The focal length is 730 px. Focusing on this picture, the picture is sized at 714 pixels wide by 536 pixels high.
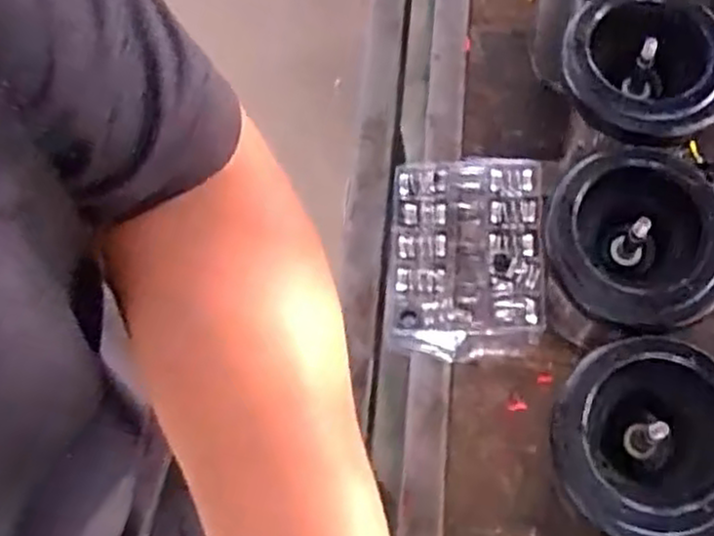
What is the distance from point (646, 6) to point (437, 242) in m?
0.256

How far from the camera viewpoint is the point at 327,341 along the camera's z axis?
346 millimetres

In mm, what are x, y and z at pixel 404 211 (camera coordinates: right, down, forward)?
(44, -50, 642)

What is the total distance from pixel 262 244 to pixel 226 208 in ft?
0.073

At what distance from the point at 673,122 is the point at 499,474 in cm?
30.8

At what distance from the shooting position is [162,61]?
1.032ft

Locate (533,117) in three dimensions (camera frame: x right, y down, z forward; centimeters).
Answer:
(17.8, -15.2, 70.7)

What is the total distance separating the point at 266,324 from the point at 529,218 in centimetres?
33.5

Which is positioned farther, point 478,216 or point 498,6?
point 498,6

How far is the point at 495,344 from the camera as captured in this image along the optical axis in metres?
0.584

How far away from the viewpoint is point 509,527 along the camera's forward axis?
0.567 metres

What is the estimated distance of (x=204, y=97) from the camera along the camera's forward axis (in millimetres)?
329

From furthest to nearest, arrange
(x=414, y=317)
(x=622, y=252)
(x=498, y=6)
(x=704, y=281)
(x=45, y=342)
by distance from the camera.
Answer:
(x=498, y=6), (x=414, y=317), (x=622, y=252), (x=704, y=281), (x=45, y=342)

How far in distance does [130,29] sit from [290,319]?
0.134 meters

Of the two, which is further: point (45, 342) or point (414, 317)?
point (414, 317)

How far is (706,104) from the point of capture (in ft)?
1.462

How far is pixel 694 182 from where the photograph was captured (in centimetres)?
43.4

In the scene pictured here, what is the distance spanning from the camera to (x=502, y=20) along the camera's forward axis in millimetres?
715

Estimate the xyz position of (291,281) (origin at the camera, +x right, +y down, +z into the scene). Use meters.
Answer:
(-0.027, 0.006, 0.345)

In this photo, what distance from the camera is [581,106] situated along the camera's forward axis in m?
0.490

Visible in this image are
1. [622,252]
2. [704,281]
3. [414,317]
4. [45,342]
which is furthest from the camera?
[414,317]

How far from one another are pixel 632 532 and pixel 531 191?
320mm

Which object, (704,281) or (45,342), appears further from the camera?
(704,281)
